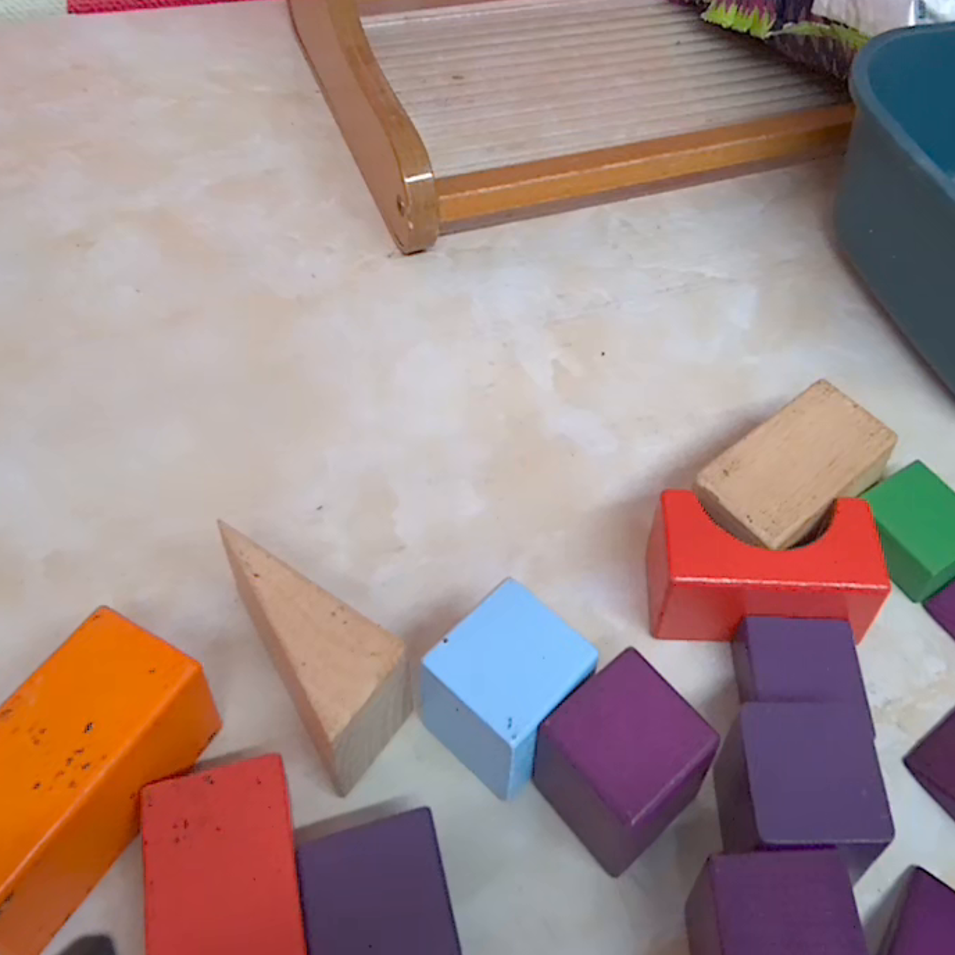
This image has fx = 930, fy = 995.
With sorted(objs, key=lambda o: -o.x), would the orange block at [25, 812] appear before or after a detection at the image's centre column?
After
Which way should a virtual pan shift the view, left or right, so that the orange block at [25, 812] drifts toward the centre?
Left
